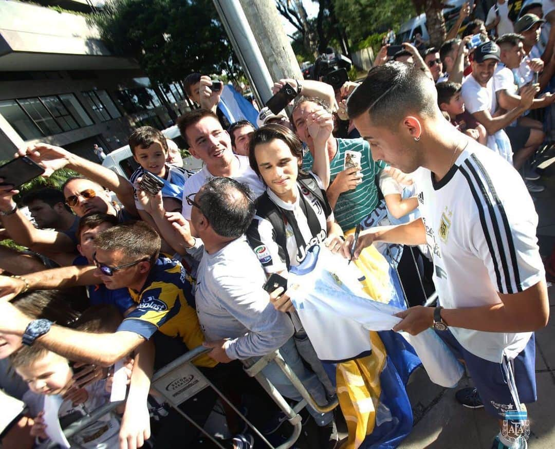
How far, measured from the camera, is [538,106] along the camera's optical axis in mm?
3885

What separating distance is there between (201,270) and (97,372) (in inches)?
32.2

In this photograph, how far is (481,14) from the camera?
48.6 feet

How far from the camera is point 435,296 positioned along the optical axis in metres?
2.25

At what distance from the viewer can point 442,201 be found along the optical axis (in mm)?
1322

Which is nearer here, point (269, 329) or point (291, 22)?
point (269, 329)

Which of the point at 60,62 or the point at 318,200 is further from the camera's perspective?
the point at 60,62

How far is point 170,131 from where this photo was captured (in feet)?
27.7

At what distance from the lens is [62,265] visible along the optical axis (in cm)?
250

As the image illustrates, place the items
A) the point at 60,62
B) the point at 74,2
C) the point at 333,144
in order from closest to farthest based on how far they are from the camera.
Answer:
the point at 333,144 < the point at 60,62 < the point at 74,2

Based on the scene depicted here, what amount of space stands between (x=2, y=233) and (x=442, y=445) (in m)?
4.02

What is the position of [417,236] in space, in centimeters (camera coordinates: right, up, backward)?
(90, -8, -188)

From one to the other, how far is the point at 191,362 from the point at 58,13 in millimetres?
26595

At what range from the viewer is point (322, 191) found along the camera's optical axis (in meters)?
2.49

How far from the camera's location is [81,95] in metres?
22.7

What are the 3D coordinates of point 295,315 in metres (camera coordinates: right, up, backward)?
(0.12, -0.59, -1.91)

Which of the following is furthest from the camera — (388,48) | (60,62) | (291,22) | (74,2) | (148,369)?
(291,22)

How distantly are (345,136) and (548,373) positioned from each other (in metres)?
3.12

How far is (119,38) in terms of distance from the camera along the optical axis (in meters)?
23.1

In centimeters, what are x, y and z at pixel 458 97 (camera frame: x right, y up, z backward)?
(205, 145, -332)

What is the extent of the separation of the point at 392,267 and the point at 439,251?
0.83m

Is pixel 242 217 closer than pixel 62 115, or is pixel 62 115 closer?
pixel 242 217

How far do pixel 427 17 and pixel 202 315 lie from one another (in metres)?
14.4
